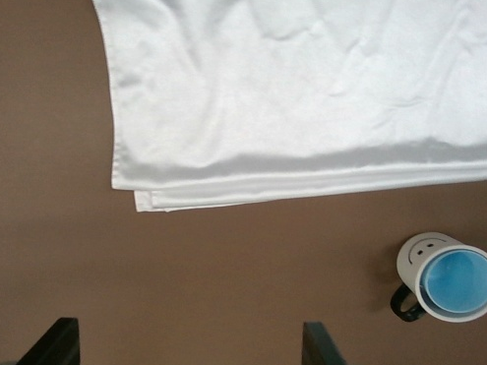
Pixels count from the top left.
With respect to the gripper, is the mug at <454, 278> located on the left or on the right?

right

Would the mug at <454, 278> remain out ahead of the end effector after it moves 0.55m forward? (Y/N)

N

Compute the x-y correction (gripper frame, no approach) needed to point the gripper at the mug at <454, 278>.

right 0.303m / down 0.067m

